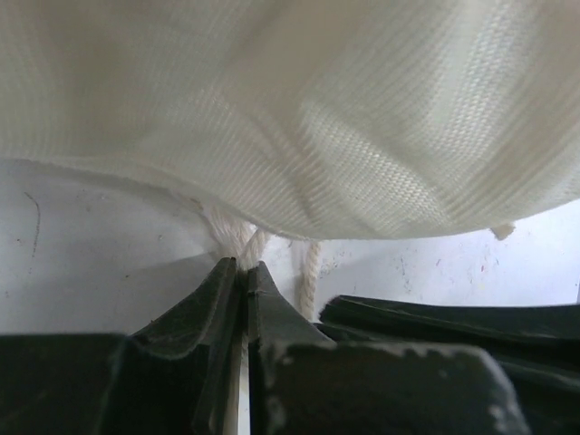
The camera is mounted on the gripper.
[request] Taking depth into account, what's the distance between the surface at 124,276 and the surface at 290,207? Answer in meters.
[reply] 0.08 m
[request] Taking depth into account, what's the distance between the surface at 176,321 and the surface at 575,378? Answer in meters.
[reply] 0.11 m
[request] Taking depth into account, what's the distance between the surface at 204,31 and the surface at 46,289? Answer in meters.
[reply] 0.10 m
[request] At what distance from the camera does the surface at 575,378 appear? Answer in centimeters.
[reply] 11 cm
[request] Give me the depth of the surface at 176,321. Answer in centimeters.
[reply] 8 cm
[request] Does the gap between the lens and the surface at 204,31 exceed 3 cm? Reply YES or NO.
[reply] YES
